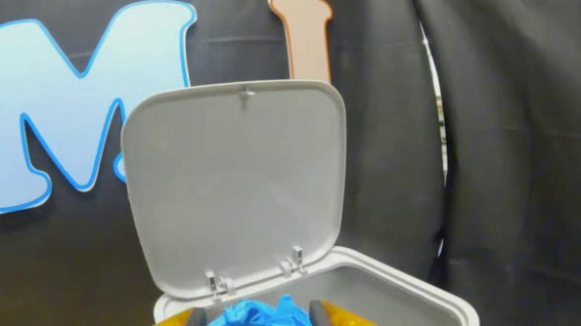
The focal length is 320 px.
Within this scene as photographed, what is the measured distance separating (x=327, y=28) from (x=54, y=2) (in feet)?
1.985

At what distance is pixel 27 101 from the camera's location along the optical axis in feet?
1.131

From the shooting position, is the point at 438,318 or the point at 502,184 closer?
the point at 438,318

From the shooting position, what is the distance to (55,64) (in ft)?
1.202

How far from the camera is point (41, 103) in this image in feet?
1.179

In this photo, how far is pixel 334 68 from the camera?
28.41 inches

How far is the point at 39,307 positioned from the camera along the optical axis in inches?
14.96

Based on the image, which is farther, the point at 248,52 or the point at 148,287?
the point at 248,52

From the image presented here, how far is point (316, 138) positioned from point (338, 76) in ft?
1.712

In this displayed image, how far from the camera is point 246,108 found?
0.243m

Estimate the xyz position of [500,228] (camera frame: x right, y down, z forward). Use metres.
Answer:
(0.495, 0.167, 0.596)

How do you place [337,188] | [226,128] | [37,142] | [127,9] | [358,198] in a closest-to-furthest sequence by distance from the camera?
[226,128] → [337,188] → [37,142] → [127,9] → [358,198]

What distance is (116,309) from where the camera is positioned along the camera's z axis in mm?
467

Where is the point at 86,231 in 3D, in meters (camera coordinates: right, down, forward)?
(-0.336, 0.132, 0.430)

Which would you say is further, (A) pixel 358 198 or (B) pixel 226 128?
(A) pixel 358 198

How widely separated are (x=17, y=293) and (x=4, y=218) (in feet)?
0.565

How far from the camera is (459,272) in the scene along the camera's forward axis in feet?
2.276

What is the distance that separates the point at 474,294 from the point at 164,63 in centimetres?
90.1

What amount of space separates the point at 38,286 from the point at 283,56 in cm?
71.8

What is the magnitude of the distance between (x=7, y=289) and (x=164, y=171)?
0.494 meters

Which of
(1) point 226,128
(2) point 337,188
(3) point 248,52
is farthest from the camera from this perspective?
(3) point 248,52

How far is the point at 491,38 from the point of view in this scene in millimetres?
534

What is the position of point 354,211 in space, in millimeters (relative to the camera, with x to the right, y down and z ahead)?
(160, 134, 752)
